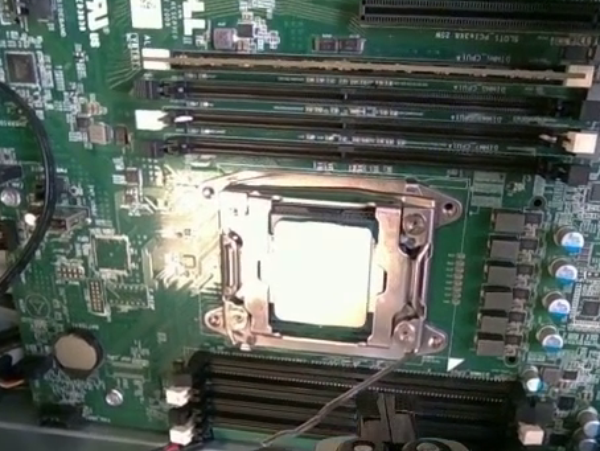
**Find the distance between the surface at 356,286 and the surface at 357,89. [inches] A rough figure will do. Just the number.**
3

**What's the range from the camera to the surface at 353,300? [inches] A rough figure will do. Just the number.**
8

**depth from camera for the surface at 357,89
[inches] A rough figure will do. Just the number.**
7

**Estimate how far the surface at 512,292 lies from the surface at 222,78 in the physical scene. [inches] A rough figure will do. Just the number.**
5

